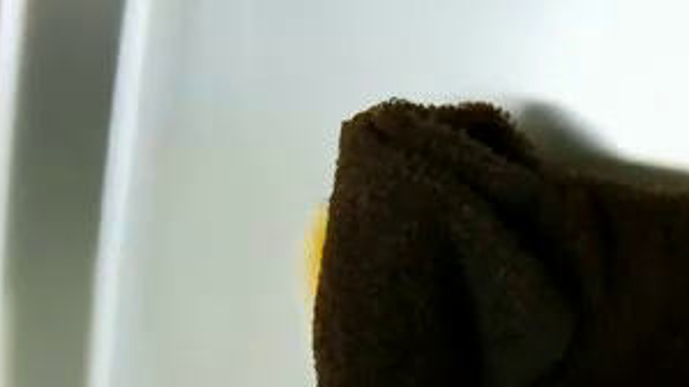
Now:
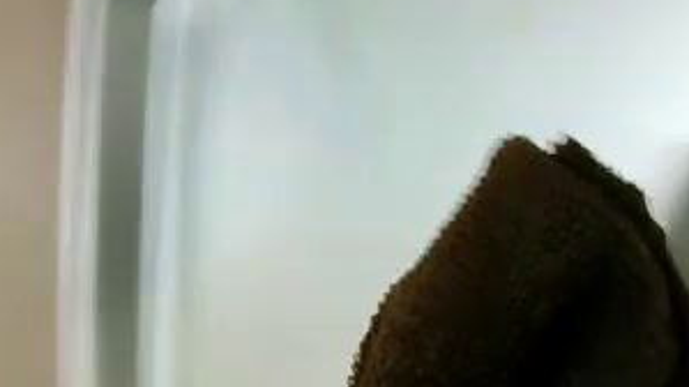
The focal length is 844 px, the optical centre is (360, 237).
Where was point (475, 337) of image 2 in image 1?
moved
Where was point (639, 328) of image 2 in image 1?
moved
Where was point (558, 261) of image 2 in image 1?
moved
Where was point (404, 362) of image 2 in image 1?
moved
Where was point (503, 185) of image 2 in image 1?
moved
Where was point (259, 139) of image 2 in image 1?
out of view
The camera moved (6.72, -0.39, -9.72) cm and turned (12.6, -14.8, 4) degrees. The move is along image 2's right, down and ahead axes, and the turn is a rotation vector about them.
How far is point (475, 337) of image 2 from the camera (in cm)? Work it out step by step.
In image 1: it moved, so can't triangulate
Depth by eye ≈ 12.3 cm
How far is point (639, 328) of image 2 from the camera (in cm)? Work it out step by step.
In image 1: it moved, so can't triangulate
Depth by eye ≈ 12.6 cm
